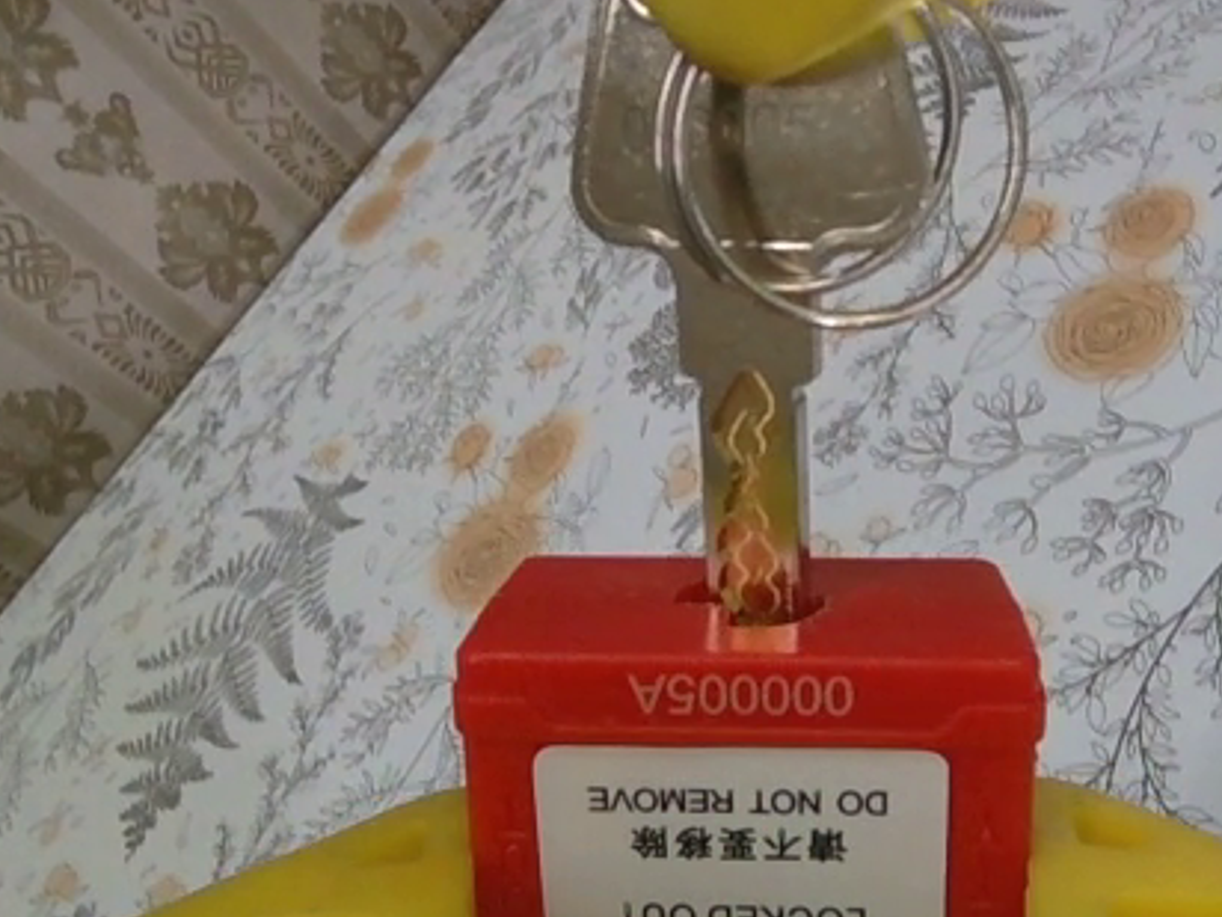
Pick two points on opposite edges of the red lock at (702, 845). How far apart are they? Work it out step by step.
Actual size ≈ 3.7 cm
Edges: (473, 845), (1027, 845)
Size in pixels = 1027 − 473 = 554 px
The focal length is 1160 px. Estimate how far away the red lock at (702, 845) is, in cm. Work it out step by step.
Distance from the camera = focal length × actual size ÷ size in pixels = 1160 × 3.7 ÷ 554 = 7.7 cm
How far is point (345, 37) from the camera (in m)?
0.661
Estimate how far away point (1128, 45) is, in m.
0.404
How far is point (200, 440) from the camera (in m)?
0.548
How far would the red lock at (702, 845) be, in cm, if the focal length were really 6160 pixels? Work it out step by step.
Distance from the camera = focal length × actual size ÷ size in pixels = 6160 × 3.7 ÷ 554 = 41.1 cm
